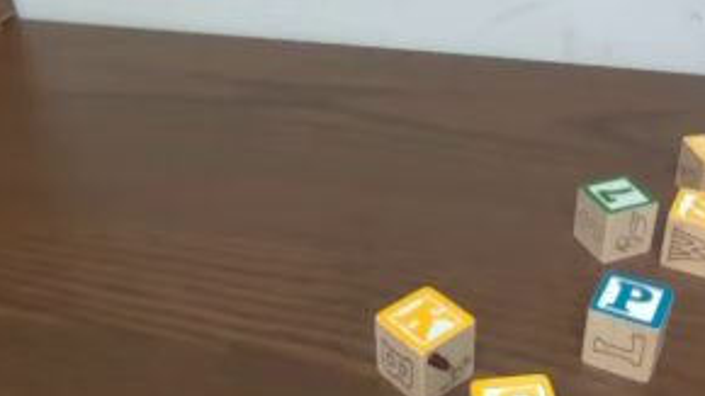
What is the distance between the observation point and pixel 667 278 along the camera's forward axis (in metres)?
0.375

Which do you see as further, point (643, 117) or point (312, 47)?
point (312, 47)

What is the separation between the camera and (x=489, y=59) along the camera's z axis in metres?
0.611

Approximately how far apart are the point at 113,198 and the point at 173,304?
113 millimetres

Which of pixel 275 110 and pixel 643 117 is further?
pixel 275 110

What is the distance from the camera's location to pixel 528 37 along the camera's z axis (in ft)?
1.968

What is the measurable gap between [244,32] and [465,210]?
1.042 feet

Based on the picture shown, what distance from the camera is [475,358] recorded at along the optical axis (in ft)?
1.108

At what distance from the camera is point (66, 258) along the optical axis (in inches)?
16.49

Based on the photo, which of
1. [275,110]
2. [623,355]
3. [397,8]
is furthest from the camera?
[397,8]

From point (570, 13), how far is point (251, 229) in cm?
30.5

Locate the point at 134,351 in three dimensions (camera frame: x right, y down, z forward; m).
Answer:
(-0.095, 0.068, 0.358)

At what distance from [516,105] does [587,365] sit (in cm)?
25.3

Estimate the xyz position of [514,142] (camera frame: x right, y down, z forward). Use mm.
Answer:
(104, -36, 498)

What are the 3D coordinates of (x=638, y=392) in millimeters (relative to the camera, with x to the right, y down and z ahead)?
(118, 80, 315)

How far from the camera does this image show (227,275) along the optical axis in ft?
1.306

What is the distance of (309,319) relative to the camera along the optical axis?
36.7 cm

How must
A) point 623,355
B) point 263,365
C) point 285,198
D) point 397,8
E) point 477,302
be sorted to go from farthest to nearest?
point 397,8
point 285,198
point 477,302
point 263,365
point 623,355

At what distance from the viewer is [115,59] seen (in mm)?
645

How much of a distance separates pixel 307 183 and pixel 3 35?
0.383 m

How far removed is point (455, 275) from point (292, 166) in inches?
5.64

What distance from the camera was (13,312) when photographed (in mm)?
385
